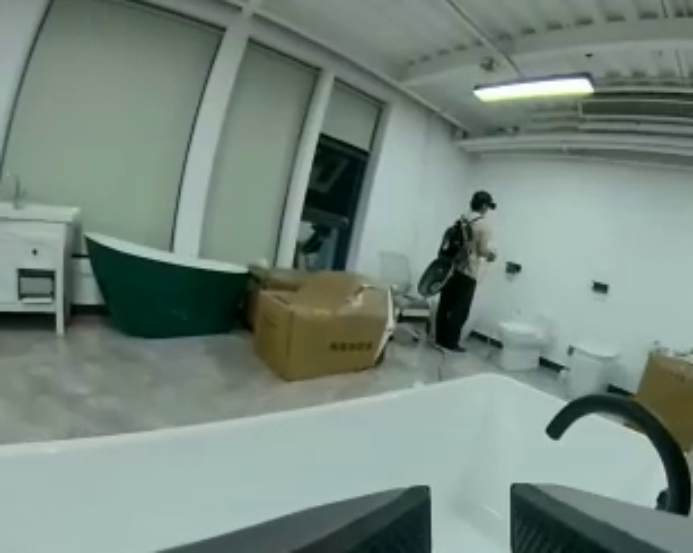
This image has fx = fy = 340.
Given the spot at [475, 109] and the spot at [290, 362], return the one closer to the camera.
the spot at [290, 362]
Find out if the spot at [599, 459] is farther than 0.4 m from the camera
yes
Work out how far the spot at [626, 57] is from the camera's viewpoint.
1.8 m
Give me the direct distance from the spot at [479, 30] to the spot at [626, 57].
1.1 m
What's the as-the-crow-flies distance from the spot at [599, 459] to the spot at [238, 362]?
2.2 m
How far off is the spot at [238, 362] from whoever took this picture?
2.3 m
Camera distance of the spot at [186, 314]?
2.6 m
